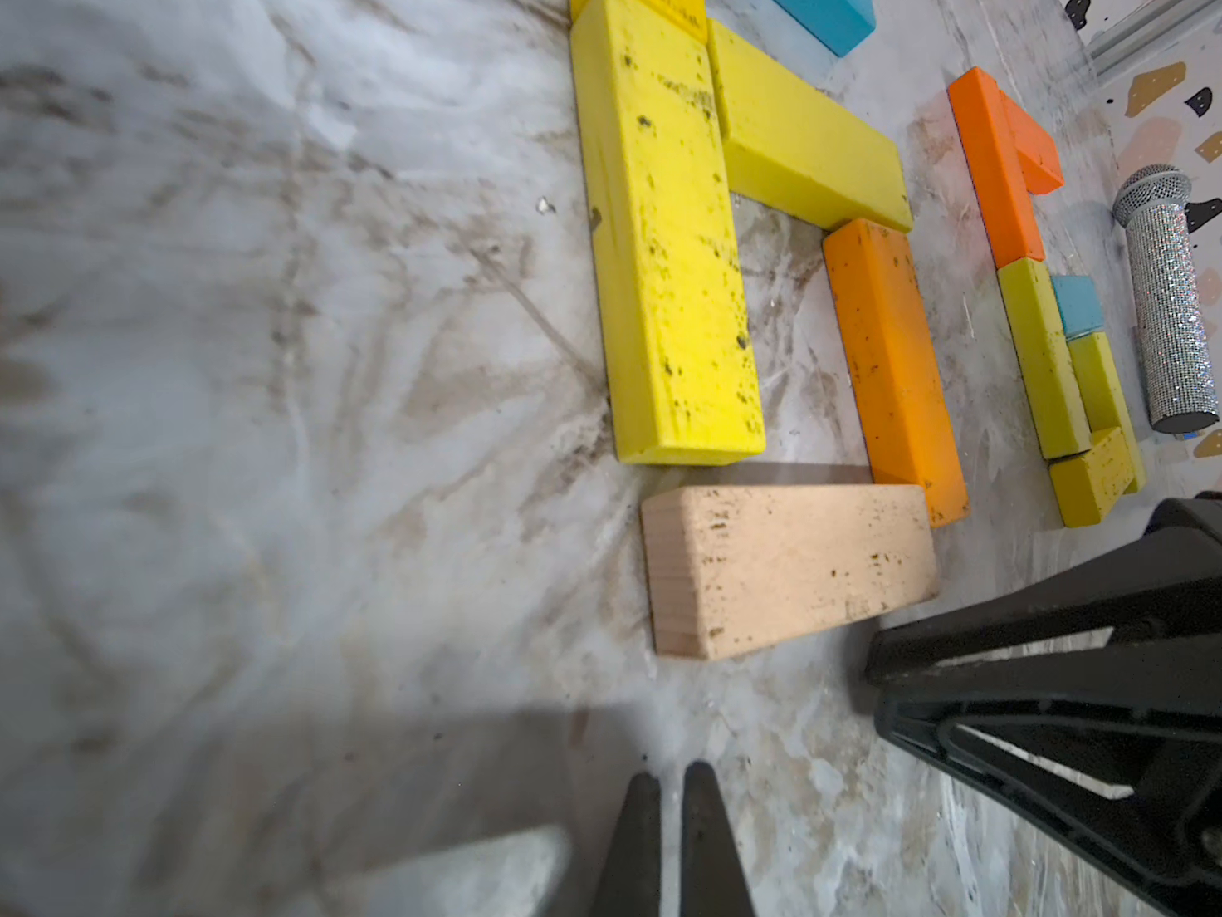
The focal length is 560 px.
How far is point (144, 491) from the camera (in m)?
0.07
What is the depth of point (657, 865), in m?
0.07
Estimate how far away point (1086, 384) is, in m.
0.33
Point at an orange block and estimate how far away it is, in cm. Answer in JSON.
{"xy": [895, 363], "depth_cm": 16.2}
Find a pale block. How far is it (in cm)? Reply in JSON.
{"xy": [787, 562], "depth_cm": 11.3}
